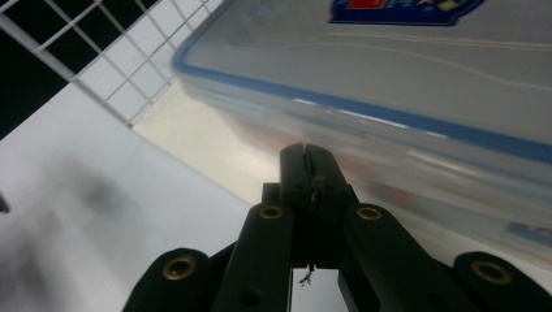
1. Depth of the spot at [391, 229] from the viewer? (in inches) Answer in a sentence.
I'd estimate 2.8 inches.
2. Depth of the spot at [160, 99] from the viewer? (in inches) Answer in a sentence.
I'd estimate 10.2 inches.
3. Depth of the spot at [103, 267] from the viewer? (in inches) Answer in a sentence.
I'd estimate 7.5 inches.
